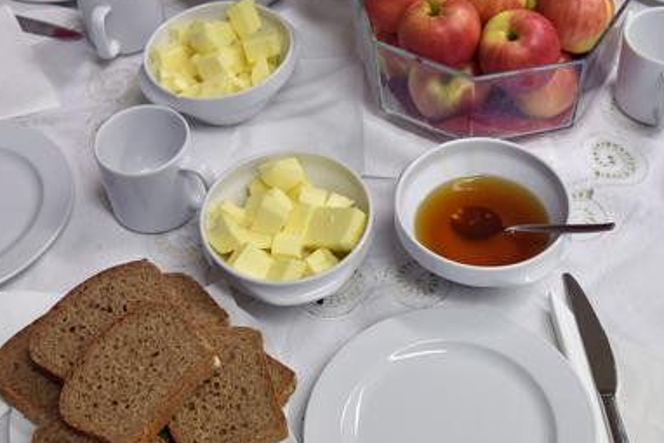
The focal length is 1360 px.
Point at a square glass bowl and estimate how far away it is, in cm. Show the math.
Location: (496, 91)
Opposite edges: (378, 98), (614, 59)
Span in the image = √((614 - 378)² + (98 - 59)²) = 239 px
Real span ≈ 19.3 cm
Depth = focal length × real span / span in the image = 1360 × 19.3 / 239 = 109.8 cm
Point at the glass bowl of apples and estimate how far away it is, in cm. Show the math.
Location: (489, 25)
Opposite edges: (364, 49), (628, 0)
Span in the image = √((628 - 364)² + (49 - 0)²) = 269 px
Real span ≈ 21.7 cm
Depth = focal length × real span / span in the image = 1360 × 21.7 / 269 = 109.7 cm
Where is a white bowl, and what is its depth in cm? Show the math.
Location: (480, 165)
Opposite edges: (398, 181), (564, 238)
Span in the image = √((564 - 398)² + (238 - 181)²) = 176 px
Real span ≈ 13.5 cm
Depth = focal length × real span / span in the image = 1360 × 13.5 / 176 = 104.3 cm
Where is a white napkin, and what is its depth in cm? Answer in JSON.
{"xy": [654, 431], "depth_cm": 92.6}
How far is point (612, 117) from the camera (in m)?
1.136
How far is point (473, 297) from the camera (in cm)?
100.5
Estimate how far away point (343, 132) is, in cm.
113.5
